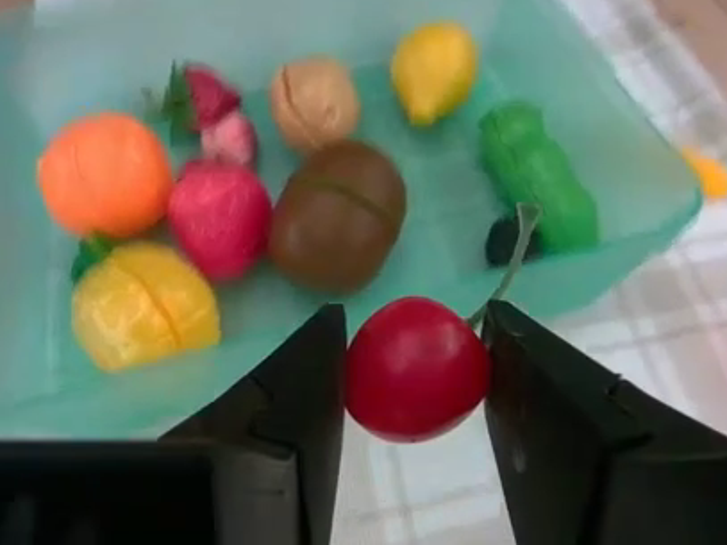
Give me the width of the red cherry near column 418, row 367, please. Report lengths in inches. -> 0.9 in.
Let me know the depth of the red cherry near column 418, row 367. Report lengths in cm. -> 9.1 cm.
